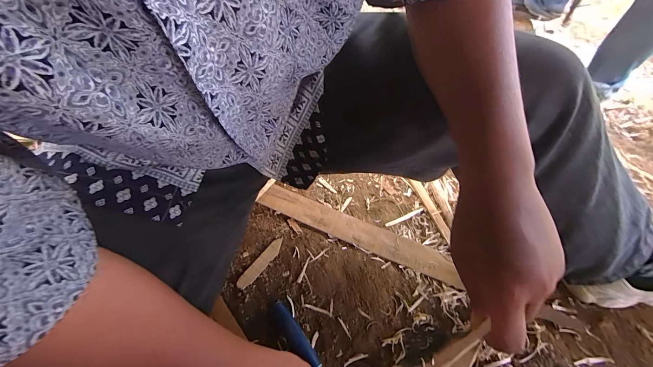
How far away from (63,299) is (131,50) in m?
0.16

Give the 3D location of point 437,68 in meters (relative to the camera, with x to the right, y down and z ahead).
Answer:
(0.110, -0.114, 0.279)

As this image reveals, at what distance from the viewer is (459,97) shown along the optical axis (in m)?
0.27

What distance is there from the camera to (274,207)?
1.859 ft

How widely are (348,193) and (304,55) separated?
15.54 inches

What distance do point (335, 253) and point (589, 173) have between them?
38.0 cm

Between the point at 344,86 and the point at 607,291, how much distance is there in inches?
22.17

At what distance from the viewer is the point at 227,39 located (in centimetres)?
18.8

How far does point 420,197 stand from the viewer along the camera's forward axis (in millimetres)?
632

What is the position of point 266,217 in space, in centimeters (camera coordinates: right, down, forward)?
(-12.0, 6.8, 56.0)

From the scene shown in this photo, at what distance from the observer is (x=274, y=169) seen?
0.36 meters

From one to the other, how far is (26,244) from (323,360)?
0.39 meters

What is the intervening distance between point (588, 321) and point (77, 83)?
747 mm

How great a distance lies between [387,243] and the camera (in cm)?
54.8

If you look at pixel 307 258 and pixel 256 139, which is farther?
pixel 307 258

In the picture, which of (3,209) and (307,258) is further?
(307,258)

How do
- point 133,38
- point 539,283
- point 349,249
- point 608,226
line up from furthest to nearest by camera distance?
point 349,249, point 608,226, point 539,283, point 133,38

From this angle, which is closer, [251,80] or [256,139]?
[251,80]

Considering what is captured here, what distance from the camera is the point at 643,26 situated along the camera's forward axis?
117.0 cm

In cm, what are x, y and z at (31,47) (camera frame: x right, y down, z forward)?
(-13.1, -6.1, 12.6)

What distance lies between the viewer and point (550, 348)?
45.4 centimetres

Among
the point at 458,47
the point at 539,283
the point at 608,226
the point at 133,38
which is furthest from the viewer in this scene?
the point at 608,226

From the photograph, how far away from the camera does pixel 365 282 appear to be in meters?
0.49
